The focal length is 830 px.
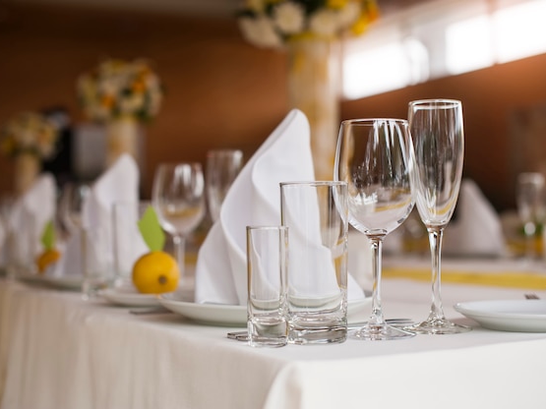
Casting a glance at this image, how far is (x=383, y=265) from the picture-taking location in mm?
2766

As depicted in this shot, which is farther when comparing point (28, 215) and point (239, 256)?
point (28, 215)

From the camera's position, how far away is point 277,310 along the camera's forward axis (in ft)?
3.22

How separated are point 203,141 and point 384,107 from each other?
3.47 m

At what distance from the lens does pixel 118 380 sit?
48.8 inches

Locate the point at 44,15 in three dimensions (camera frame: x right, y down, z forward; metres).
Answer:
(-2.90, -2.40, 10.50)

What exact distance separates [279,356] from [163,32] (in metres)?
11.4

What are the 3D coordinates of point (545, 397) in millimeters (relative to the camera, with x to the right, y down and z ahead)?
(327, 232, 1000)

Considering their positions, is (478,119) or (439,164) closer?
(439,164)

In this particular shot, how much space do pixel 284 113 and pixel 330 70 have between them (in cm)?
957

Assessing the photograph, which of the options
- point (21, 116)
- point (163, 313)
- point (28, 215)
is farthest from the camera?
point (21, 116)

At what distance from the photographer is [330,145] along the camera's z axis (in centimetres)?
330

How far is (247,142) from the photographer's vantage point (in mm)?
12348

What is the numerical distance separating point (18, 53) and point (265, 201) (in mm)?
10803

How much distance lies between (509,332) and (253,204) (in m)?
0.41

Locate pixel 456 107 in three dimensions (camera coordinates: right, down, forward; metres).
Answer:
(0.24, -0.13, 1.10)

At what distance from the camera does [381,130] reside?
1045 mm

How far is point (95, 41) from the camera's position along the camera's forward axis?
38.0ft

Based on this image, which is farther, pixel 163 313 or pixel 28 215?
pixel 28 215

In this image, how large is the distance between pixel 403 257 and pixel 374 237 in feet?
7.07

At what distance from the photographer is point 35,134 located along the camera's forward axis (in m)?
6.91

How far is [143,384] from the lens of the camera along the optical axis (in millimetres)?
1165

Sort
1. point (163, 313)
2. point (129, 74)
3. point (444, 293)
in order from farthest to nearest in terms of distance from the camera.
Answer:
point (129, 74)
point (444, 293)
point (163, 313)
